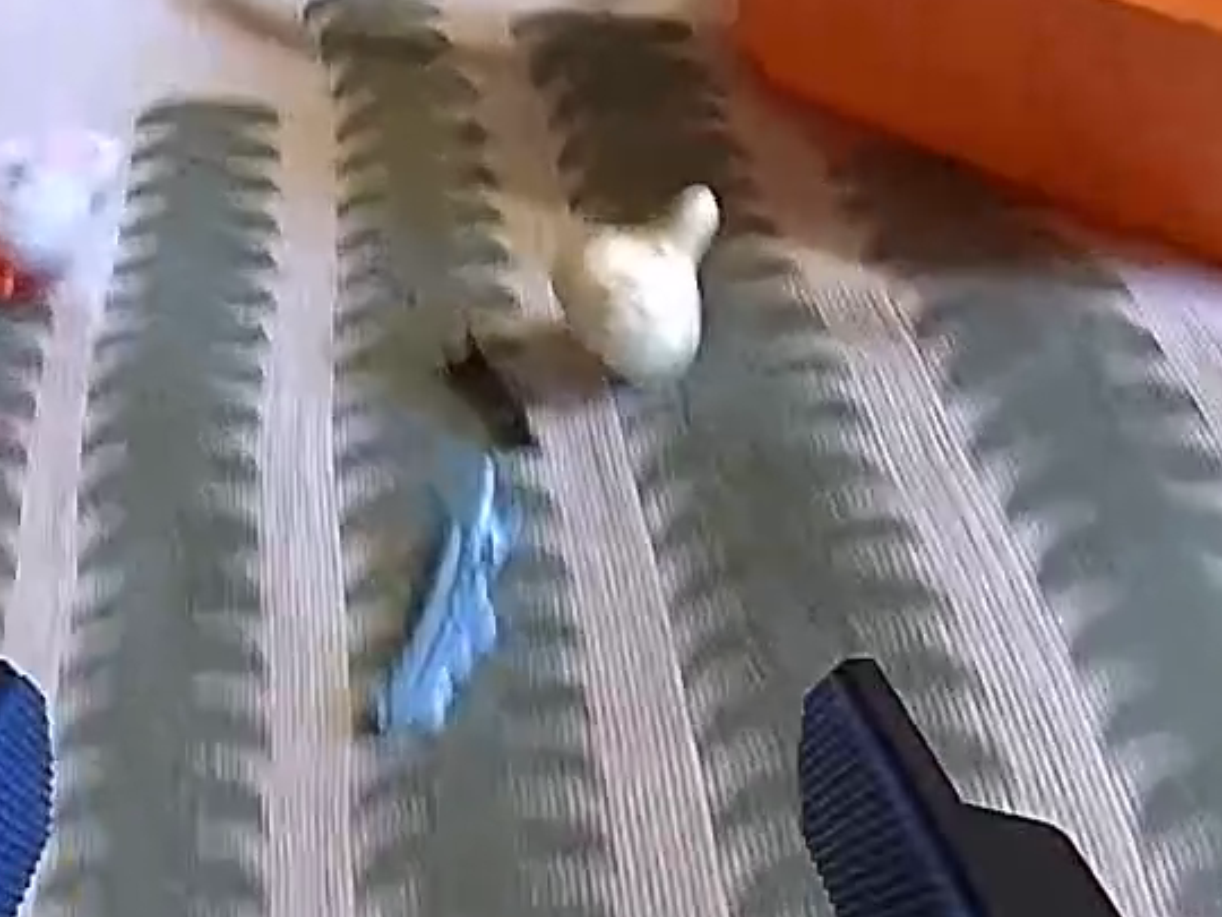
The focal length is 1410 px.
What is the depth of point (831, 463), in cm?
25.5
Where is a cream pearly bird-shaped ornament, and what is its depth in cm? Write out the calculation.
Position in the image: (621, 281)
Edges: (558, 267), (701, 290)
Apparent size = √((701 − 558)² + (290 − 267)²) = 145 px
True size ≈ 3.0 cm
Distance from the camera = focal length × true size / apparent size = 1410 × 3.0 / 145 = 29.2 cm
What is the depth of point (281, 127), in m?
0.412
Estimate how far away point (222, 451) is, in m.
0.313
